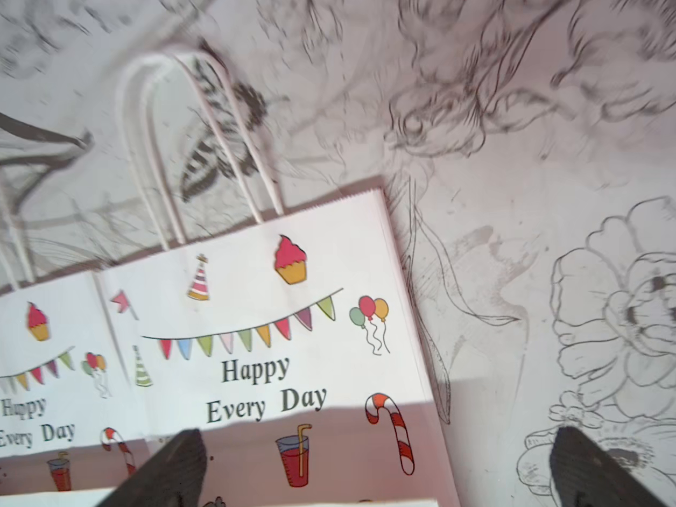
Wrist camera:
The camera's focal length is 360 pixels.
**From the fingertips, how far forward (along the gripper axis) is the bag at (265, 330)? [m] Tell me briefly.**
About 0.121 m along the axis.

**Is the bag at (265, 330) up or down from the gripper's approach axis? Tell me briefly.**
It's down in the gripper's frame.

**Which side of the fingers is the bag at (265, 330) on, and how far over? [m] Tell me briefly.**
About 0.072 m left.

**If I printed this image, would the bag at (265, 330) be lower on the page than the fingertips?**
No.

